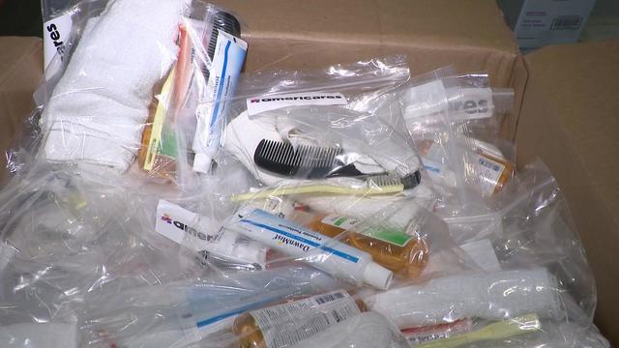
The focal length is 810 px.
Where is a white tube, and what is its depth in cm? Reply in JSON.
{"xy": [313, 247], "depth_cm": 68.3}
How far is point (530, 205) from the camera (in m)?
0.766
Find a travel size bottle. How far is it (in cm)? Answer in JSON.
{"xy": [372, 241], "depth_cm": 69.4}
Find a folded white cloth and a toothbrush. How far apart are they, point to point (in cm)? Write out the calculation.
Folded white cloth: pixel (471, 298), depth: about 66.6 cm
Toothbrush: pixel (332, 188), depth: about 72.4 cm
Difference in the image plane: about 14.3 cm
Depth difference = 72.4 - 66.6 = 5.8 cm
Total distance = sqrt(difference in the image plane^2 + depth difference^2) = sqrt(14.3^2 + 5.8^2) = 15.4 cm
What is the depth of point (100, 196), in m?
0.728
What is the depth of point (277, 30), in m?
0.834
